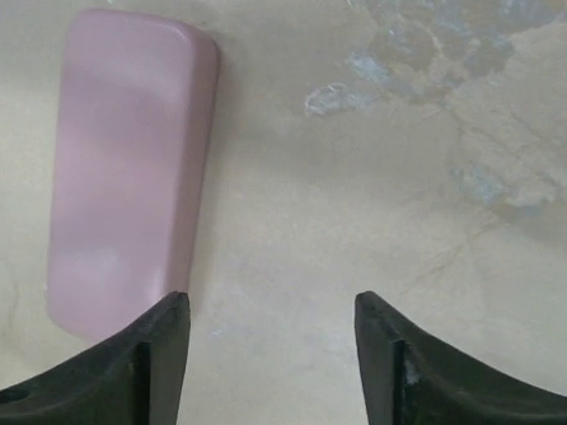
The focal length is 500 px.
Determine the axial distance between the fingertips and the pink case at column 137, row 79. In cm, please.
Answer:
approx. 12.0 cm
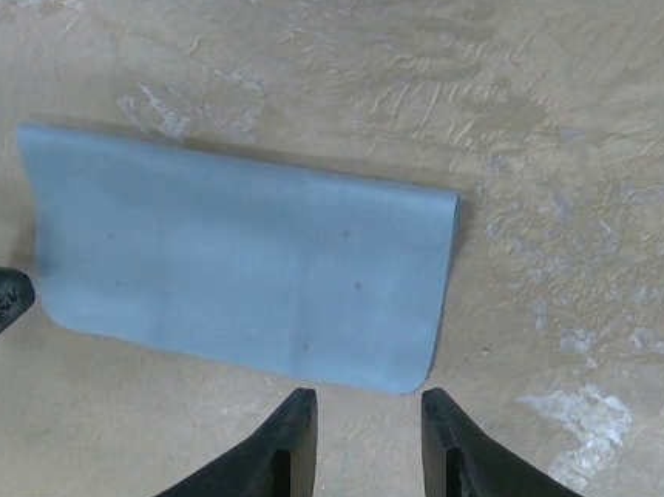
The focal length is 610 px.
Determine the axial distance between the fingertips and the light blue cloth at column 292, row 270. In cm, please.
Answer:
approx. 5.2 cm
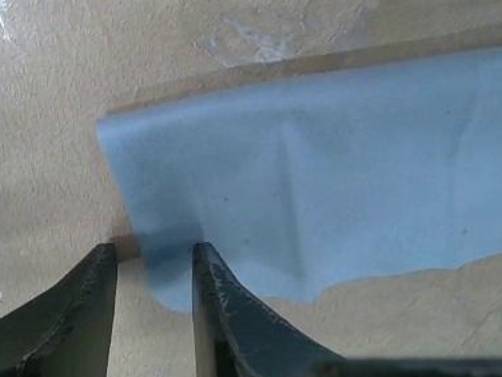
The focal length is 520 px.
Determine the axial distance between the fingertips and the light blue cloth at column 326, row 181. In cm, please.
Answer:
approx. 1.3 cm
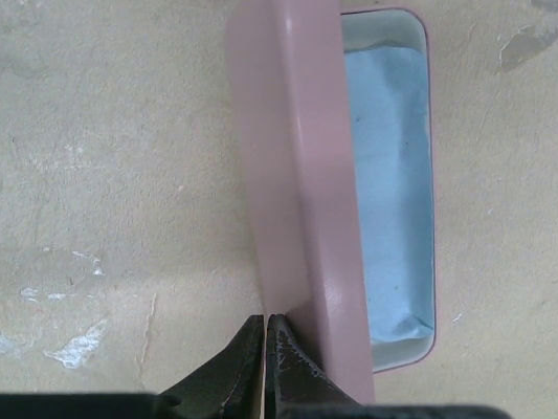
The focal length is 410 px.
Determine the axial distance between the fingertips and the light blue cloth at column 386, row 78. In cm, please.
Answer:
approx. 9.0 cm
